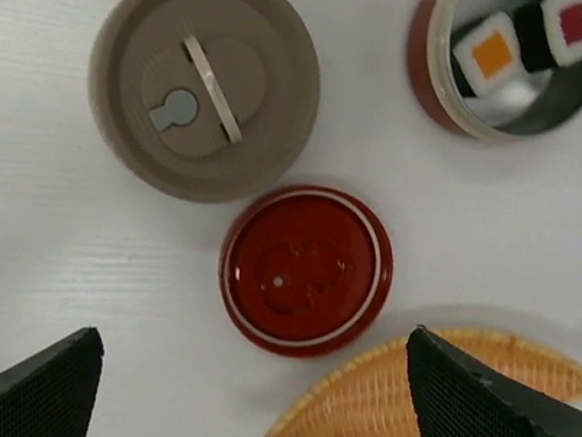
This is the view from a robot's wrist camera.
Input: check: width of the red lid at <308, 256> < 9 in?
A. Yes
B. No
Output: A. Yes
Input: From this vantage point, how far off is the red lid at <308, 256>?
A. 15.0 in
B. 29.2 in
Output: A. 15.0 in
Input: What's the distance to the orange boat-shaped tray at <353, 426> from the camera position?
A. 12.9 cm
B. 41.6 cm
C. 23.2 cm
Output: B. 41.6 cm
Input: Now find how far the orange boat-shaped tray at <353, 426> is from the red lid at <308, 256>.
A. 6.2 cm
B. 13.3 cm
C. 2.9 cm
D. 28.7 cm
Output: B. 13.3 cm
